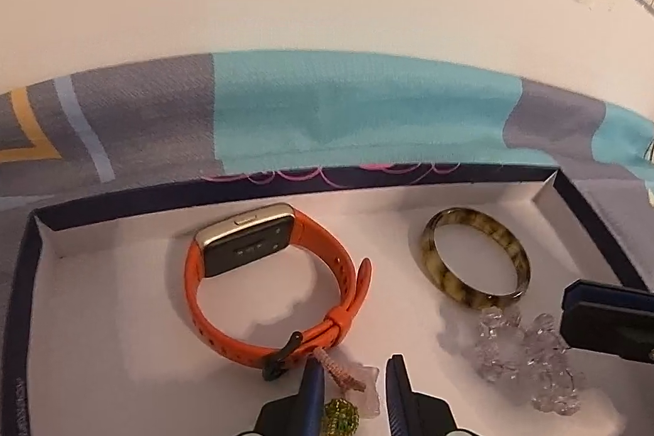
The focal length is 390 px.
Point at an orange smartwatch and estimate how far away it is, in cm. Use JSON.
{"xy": [253, 236], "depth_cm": 14.6}
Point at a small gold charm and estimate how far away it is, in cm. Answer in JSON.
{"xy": [340, 411], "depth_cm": 12.7}
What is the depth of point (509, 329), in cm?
16.9
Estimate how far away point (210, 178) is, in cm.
14.7
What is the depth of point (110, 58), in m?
0.163
